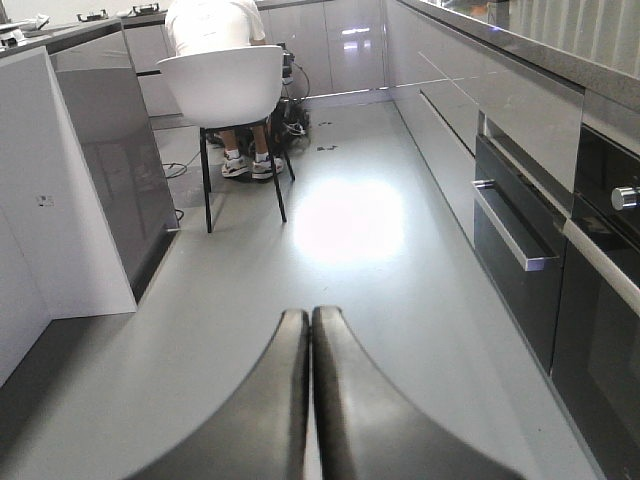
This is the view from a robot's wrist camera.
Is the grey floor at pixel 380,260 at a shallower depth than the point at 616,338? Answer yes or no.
No
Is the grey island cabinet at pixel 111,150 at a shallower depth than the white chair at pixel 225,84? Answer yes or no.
Yes
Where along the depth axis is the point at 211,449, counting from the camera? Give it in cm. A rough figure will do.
6 cm
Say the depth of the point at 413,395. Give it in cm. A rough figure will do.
124 cm
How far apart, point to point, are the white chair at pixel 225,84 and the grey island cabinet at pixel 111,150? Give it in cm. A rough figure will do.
53 cm
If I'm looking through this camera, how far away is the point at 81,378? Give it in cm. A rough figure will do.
146 cm
